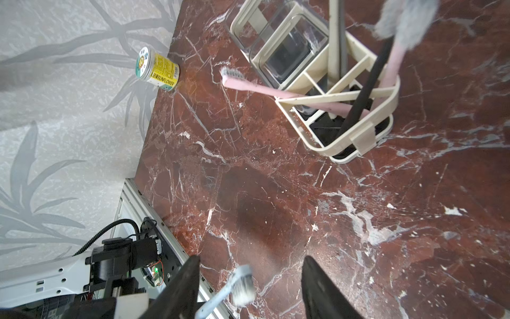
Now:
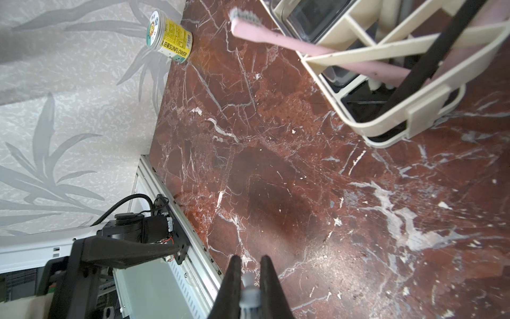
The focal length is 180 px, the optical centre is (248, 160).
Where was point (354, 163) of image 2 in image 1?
[323, 176]
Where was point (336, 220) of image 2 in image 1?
[313, 226]
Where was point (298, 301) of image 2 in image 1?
[287, 304]
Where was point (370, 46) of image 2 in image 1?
[321, 94]
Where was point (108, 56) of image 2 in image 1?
[96, 85]
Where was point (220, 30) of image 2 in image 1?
[205, 64]
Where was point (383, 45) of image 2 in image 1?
[329, 95]
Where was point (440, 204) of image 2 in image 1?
[388, 205]
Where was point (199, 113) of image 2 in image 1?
[187, 137]
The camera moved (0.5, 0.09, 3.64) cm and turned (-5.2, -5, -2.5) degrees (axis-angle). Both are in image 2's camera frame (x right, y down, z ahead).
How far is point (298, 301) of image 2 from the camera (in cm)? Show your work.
In image 1: (287, 304)
Lens distortion: small, but non-square pixels can throw off triangulation
Depth: about 25.1 cm
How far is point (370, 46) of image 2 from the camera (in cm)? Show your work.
In image 1: (321, 94)
Lens distortion: small, but non-square pixels can throw off triangulation
Depth: about 11.4 cm
